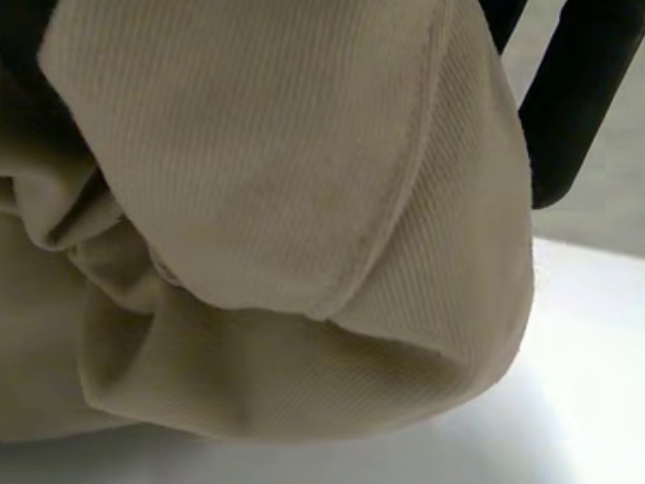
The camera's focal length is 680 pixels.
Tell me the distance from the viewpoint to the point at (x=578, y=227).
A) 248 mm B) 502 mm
B)

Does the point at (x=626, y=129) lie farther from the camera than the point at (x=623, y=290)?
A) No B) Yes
B)

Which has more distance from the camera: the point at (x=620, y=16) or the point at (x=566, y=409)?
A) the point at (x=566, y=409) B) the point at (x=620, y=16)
A)

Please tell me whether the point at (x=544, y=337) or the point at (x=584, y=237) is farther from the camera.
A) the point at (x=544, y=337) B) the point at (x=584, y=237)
B)

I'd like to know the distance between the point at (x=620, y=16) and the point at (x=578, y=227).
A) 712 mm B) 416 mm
B)

